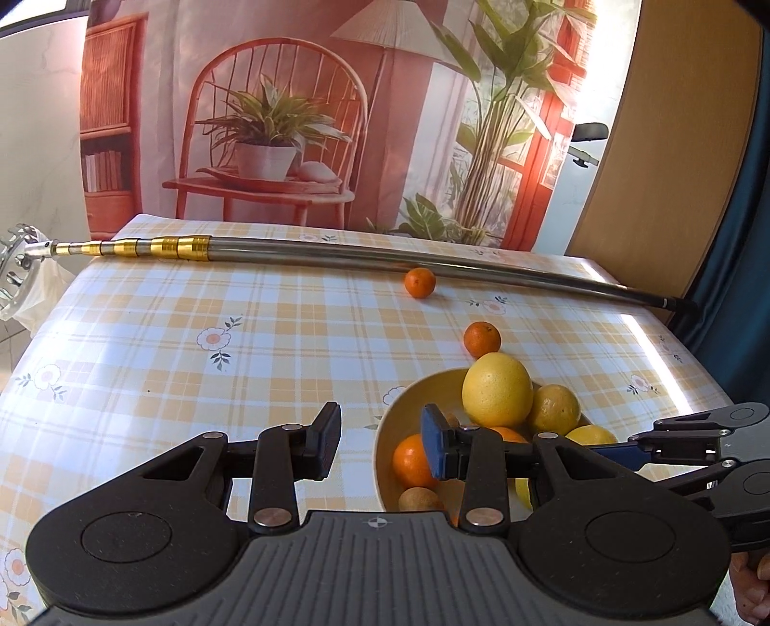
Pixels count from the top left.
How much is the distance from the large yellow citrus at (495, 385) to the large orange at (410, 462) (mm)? About 83 mm apart.
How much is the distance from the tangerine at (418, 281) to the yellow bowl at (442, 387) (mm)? About 158 mm apart.
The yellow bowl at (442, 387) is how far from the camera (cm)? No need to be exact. Roughly 27 cm from the viewpoint.
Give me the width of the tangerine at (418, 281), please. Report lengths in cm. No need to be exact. Looks like 4 cm.
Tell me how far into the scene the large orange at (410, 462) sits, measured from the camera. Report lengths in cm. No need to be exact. The large orange at (410, 462) sits about 20 cm away.
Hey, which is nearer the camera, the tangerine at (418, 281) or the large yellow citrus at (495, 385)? The large yellow citrus, it seems.
